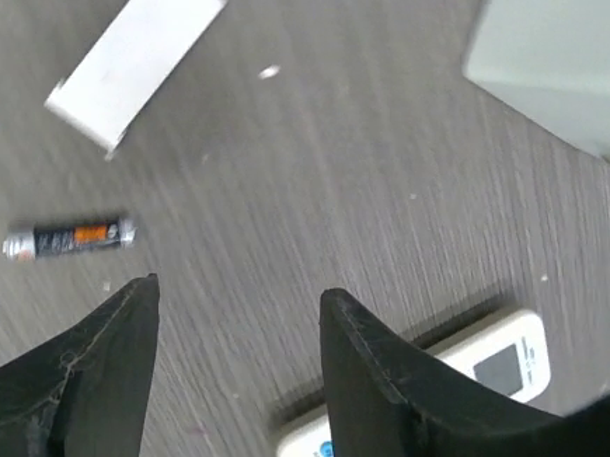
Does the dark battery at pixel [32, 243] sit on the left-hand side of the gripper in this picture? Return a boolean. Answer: true
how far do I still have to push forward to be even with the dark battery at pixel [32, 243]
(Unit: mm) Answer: 45
